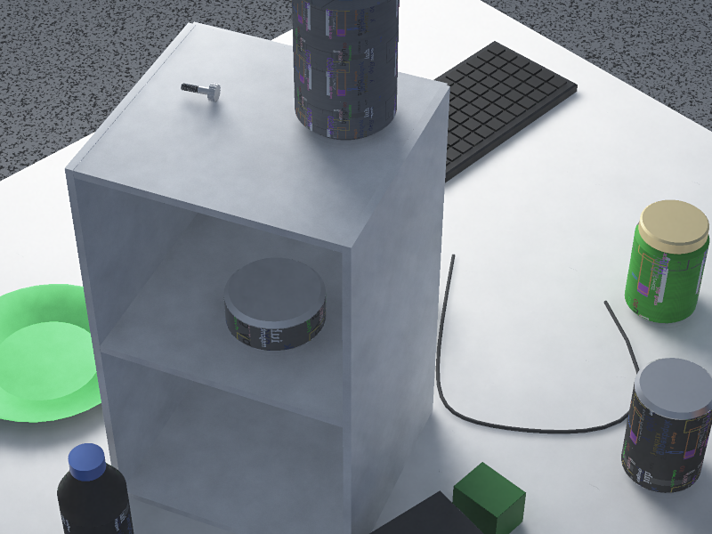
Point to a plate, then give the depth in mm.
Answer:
(45,354), 1585 mm

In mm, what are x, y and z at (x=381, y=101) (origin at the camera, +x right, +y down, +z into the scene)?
(19, -125, 1205)

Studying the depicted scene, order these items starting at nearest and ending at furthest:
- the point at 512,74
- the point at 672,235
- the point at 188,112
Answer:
the point at 188,112, the point at 672,235, the point at 512,74

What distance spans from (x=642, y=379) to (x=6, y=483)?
58.7 cm

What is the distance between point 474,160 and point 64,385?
0.543 m

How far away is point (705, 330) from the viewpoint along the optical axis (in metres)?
1.618

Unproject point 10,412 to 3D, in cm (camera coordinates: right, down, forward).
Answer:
(-32.8, 13.8, 151.4)

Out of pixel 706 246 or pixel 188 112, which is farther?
pixel 706 246

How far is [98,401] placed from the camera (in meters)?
1.520

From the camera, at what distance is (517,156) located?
71.72 inches

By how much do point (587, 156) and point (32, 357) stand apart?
668mm

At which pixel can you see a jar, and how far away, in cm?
(667, 261), 156.0 cm

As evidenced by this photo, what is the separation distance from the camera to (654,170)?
1.804 metres

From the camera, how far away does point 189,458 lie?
58.41 inches

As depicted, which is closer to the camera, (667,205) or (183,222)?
(183,222)

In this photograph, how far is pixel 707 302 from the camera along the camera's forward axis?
5.407 ft

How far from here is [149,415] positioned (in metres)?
1.469

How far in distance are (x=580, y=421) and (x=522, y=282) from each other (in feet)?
0.646

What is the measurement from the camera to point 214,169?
1.199 meters
